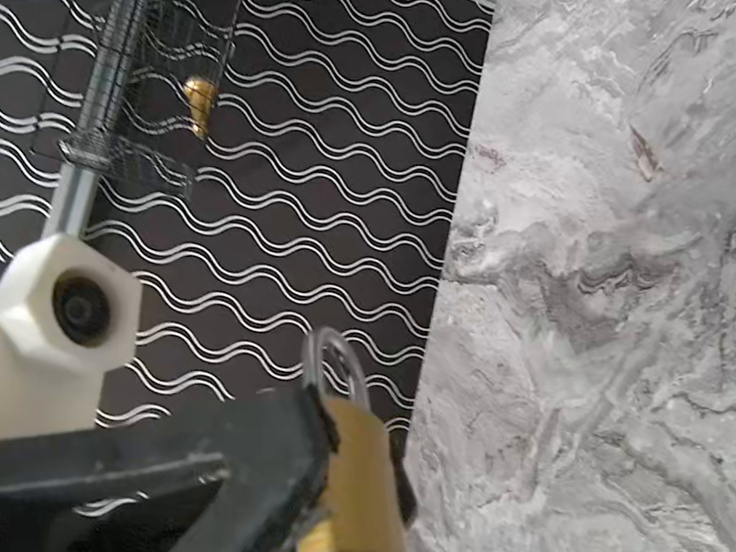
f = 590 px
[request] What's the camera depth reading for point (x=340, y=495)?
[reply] Approximately 92 mm.
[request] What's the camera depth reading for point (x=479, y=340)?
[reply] Approximately 542 mm.
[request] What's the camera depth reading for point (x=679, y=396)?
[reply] Approximately 316 mm.
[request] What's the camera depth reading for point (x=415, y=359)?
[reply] Approximately 715 mm.
